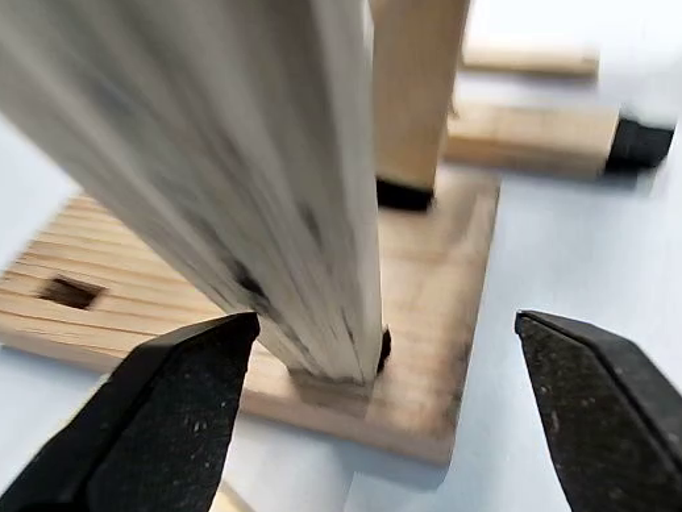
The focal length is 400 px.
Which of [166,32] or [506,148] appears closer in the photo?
[166,32]

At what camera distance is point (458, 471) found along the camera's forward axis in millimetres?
135

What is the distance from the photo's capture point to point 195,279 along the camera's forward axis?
9.8cm

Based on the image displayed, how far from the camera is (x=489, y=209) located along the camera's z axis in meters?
0.187

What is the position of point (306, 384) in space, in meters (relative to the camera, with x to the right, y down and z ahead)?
(-0.013, 0.047, 0.143)

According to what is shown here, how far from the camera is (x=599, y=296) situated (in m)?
0.169

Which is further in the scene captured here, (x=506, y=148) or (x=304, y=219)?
(x=506, y=148)

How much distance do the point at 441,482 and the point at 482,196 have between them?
0.129 metres

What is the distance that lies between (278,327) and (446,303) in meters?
0.078

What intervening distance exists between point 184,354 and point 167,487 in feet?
0.069

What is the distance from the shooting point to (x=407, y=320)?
155mm

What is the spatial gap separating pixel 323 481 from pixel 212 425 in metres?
0.083

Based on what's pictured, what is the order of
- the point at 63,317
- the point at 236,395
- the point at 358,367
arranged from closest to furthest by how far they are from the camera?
the point at 236,395 < the point at 358,367 < the point at 63,317

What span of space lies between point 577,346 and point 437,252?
0.360 ft

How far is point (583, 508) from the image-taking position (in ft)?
0.205

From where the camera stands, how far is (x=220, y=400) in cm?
8.1

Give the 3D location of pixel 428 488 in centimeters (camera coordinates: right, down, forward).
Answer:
(3.1, 8.3, 13.3)

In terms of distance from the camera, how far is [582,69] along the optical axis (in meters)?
0.255

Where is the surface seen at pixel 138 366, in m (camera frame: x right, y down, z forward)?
(-0.033, 0.018, 0.067)

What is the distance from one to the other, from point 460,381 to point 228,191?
109 millimetres

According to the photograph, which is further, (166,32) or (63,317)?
(63,317)

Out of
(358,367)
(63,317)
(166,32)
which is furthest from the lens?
(63,317)

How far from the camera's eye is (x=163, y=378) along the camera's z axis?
0.213ft
